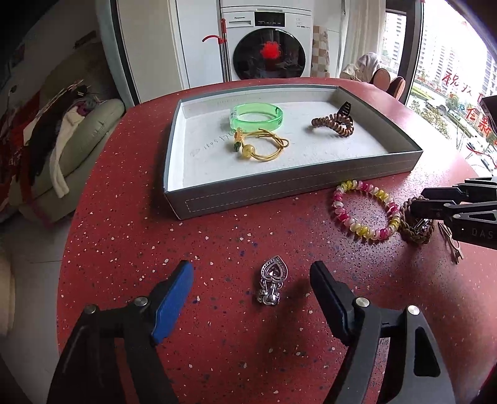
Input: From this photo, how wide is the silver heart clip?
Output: About 1.6 centimetres.
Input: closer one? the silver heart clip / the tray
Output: The silver heart clip.
